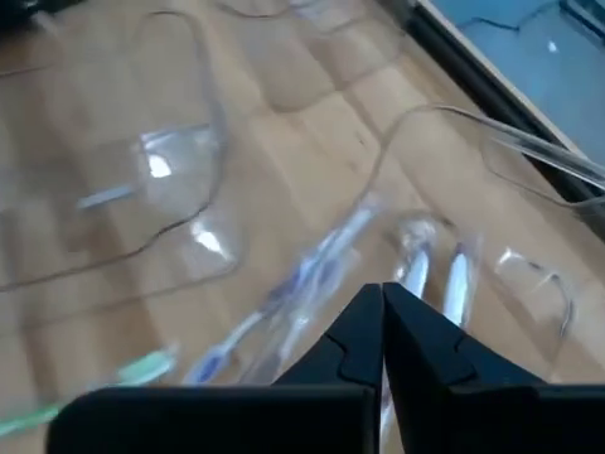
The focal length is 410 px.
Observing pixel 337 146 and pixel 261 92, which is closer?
pixel 337 146

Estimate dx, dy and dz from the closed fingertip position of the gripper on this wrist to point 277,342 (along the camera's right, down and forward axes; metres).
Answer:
(-0.039, 0.058, 0.166)

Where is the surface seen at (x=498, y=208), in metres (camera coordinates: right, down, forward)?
(0.153, -0.014, 0.304)

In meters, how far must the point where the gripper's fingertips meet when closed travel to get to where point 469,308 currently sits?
0.197

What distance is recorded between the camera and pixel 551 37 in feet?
5.020

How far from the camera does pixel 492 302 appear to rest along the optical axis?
276mm

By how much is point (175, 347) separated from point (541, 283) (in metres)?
0.262

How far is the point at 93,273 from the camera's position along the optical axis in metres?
0.327

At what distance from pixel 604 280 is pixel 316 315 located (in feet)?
0.684

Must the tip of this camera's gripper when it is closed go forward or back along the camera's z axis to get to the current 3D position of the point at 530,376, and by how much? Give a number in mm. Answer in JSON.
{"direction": "back", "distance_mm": 51}

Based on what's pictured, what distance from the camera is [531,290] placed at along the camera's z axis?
0.902 ft

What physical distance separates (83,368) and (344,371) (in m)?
0.293

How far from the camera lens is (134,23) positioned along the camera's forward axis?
1.435 ft

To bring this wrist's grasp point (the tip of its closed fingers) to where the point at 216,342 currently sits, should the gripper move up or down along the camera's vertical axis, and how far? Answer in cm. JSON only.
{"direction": "down", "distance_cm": 6.1}

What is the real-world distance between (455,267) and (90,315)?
0.875 feet

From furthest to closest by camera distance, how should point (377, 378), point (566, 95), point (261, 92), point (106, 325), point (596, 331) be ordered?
1. point (566, 95)
2. point (261, 92)
3. point (106, 325)
4. point (596, 331)
5. point (377, 378)

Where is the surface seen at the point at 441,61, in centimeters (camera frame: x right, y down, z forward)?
(12.9, -15.4, 36.5)

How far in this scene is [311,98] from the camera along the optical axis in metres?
0.370

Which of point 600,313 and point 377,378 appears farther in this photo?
point 600,313

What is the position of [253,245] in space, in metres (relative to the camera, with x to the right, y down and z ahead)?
(-0.036, 0.014, 0.319)

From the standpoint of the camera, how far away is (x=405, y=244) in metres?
0.301

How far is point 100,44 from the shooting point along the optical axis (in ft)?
1.410

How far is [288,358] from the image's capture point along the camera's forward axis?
0.272 m

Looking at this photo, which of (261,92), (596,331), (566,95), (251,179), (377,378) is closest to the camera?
(377,378)

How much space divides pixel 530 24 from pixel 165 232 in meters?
1.816

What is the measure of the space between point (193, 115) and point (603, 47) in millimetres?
1805

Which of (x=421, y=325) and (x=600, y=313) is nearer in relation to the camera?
(x=421, y=325)
